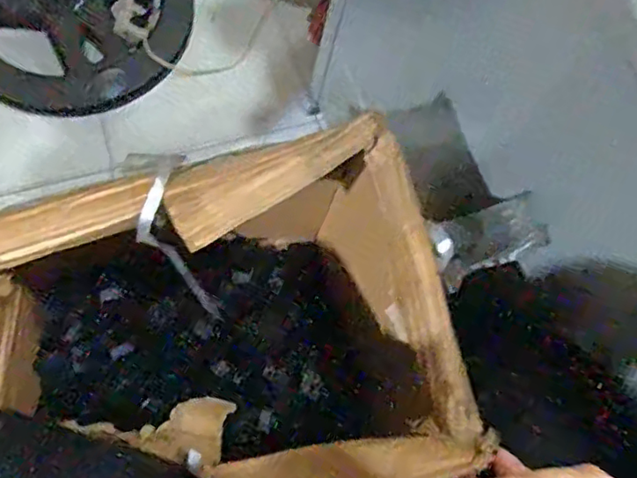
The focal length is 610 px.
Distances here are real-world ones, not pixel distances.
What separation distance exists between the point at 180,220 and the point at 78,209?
105mm

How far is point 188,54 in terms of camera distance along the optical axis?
3.841 feet

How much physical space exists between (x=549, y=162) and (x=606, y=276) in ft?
0.47

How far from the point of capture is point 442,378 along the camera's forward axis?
1.587 feet

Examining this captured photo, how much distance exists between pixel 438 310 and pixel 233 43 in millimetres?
880

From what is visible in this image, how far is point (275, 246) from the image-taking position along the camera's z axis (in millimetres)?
865

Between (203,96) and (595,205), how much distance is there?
0.82 m

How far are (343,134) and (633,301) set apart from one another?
0.840ft

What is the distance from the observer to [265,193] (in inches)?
20.11

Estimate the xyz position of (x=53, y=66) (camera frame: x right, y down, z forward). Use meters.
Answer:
(-0.512, -0.331, 1.098)

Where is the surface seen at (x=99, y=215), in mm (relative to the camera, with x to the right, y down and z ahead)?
(-200, -22, 533)

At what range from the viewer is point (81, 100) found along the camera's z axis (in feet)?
3.70

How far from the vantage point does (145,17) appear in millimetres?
1142

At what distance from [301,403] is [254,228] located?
24.4 cm

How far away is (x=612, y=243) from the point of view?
1.686 feet

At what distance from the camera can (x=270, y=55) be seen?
3.740 feet

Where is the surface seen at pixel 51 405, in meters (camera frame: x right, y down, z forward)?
(-0.316, 0.194, 0.700)

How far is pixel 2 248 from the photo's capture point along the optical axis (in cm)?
52.2
